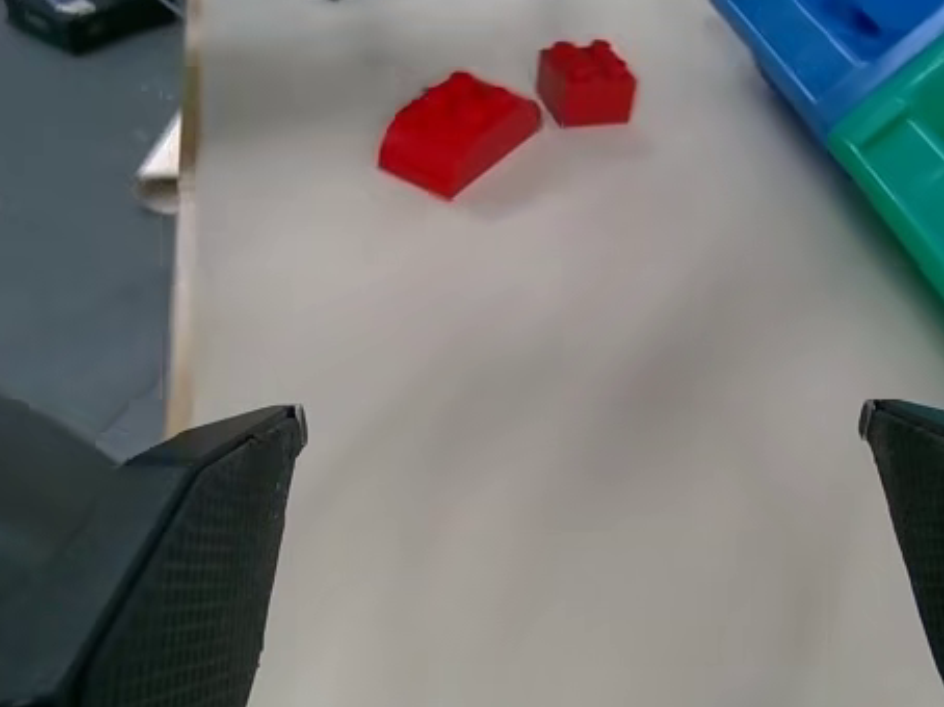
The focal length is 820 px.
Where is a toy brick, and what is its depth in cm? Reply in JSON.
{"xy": [587, 84], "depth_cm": 31.4}
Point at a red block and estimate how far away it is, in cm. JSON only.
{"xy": [466, 121], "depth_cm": 28.4}
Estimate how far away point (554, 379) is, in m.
0.234
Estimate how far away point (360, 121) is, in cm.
31.4
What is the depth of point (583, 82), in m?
0.314
